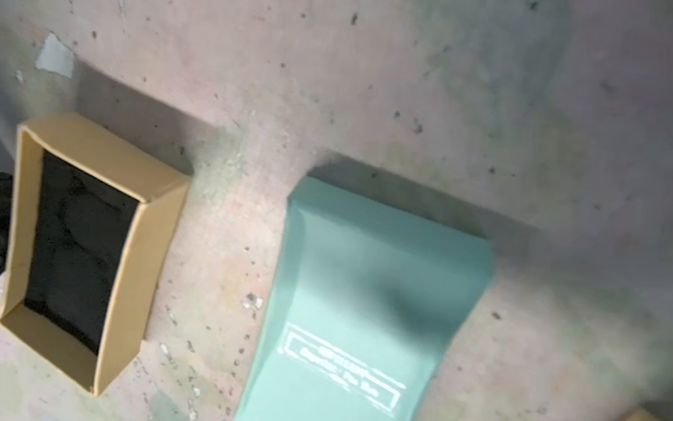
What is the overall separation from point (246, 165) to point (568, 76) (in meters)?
0.081

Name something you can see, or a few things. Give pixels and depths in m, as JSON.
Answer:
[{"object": "mint-green box", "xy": [365, 316], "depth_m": 0.124}]

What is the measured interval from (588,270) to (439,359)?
4.0cm

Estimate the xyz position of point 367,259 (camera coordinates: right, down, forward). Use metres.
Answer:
(0.006, 0.011, 0.118)

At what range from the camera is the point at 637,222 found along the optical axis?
12.0 cm

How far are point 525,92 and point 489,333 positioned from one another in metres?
0.061

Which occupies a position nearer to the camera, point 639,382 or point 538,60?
point 538,60

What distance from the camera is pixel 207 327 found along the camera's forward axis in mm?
159

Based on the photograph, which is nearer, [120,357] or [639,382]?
[639,382]

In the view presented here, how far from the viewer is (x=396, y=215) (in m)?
0.125

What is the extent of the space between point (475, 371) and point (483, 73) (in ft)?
0.255

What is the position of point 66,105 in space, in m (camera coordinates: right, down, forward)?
(-0.093, -0.034, 0.139)

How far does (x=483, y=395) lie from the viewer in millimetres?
145

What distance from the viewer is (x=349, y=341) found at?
12.8cm

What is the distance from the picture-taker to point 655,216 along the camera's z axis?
0.119 meters

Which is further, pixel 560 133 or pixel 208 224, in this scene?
pixel 208 224

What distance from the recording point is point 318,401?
13.7 centimetres

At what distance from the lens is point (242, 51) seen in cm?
12.2
